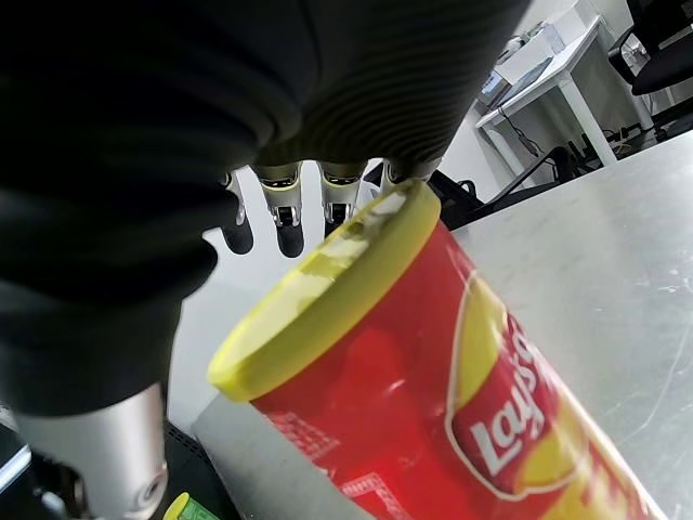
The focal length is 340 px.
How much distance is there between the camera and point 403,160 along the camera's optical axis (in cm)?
9.0

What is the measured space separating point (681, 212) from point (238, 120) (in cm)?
41.5

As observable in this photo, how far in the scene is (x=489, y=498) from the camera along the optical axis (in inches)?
3.24

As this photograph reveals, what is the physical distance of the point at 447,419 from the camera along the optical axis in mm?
79

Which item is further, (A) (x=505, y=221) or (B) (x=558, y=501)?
(A) (x=505, y=221)

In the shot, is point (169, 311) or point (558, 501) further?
point (558, 501)

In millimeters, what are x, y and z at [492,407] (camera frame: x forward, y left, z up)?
(80, -38, -30)

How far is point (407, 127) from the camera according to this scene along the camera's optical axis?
0.250 ft

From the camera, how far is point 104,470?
0.203 feet

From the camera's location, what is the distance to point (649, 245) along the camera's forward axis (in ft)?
0.992

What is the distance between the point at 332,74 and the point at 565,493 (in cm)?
11.7

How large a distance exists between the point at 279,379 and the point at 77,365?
3.4cm

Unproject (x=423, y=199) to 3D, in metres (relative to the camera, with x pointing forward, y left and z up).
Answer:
(0.082, -0.023, 0.019)

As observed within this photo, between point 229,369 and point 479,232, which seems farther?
point 479,232

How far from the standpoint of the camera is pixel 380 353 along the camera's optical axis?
7.4cm

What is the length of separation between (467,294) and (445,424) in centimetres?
3.1

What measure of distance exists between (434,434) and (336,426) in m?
0.024

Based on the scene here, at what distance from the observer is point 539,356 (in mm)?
92

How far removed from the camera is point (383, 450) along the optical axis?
80 millimetres

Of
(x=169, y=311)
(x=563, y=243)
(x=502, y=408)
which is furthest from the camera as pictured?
(x=563, y=243)

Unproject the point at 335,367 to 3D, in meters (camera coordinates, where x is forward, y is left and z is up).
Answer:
(0.071, -0.001, -0.019)

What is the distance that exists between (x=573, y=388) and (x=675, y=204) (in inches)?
8.65

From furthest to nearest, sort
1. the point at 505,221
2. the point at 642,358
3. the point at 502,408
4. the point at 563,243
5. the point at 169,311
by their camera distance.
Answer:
the point at 505,221
the point at 563,243
the point at 642,358
the point at 502,408
the point at 169,311
